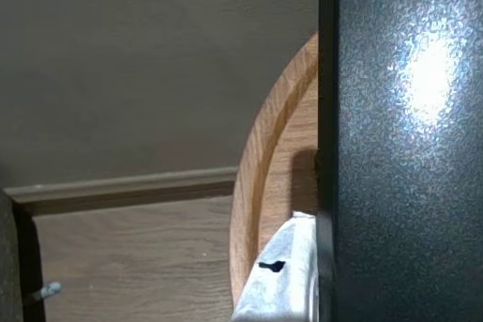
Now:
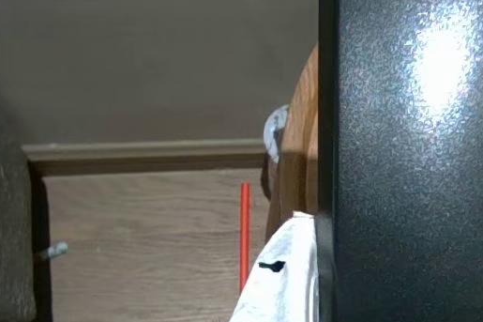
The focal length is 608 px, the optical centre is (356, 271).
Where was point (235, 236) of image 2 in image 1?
[228, 265]
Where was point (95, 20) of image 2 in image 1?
[60, 69]
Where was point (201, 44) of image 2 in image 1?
[171, 83]
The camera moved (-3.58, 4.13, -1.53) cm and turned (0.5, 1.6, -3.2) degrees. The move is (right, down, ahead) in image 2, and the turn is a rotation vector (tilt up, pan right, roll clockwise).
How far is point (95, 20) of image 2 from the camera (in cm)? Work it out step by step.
In image 1: (60, 69)
Lens distortion: small
With the camera's turn undone = (60, 69) rotated by (-0.5, -1.6, 3.2) degrees = (51, 55)
Parallax in x = 51 - 95 = -44 px
Pixels from centre = 51 - 356 = -305 px
Depth = (focal length * move right - pixels from centre * move ahead) / parallax = (608 * (-3.58) - (-305) * (-1.53)) / (-44) = (-2176.64 - 466.65) / (-44) = -2643.29 / (-44) = 60.1 cm
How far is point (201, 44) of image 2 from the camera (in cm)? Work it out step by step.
In image 1: (171, 83)
Lens distortion: small
With the camera's turn undone = (171, 83) rotated by (-0.5, -1.6, 3.2) degrees = (164, 77)
Parallax in x = 164 - 201 = -37 px
Pixels from centre = 164 - 356 = -192 px
Depth = (focal length * move right - pixels from centre * move ahead) / parallax = (608 * (-3.58) - (-192) * (-1.53)) / (-37) = (-2176.64 - 293.76) / (-37) = -2470.4 / (-37) = 66.8 cm
